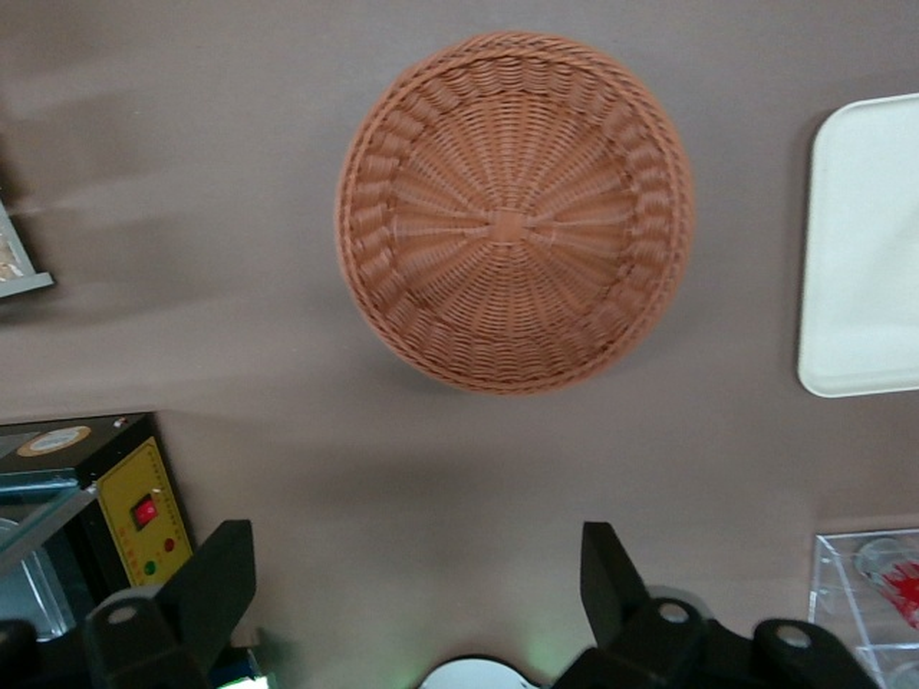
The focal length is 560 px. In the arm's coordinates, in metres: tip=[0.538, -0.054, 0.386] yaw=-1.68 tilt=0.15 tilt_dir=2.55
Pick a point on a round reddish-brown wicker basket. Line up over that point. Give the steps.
Round reddish-brown wicker basket: at (514, 204)
Where the gripper would land: (476, 290)
Offset right in the picture ≈ 0.034 m
Offset up in the picture ≈ 0.078 m
Picture right, in the arm's axes = (cos(yaw), sin(yaw)) = (cos(-1.68), sin(-1.68)) = (-0.109, -0.994)
Picture up, in the arm's axes = (-sin(yaw), cos(yaw)) = (0.994, -0.109)
Move = offset right × picture right + offset up × picture up = 0.034 × (-0.109, -0.994) + 0.078 × (0.994, -0.109) = (0.074, -0.042) m
New position = tip + move = (0.538, -0.054) + (0.074, -0.042) = (0.612, -0.096) m
Length of the move = √(0.074² + (-0.042)²) = 0.085 m
Lined up to begin with (within 0.02 m)? 0.085 ≥ 0.02, so no
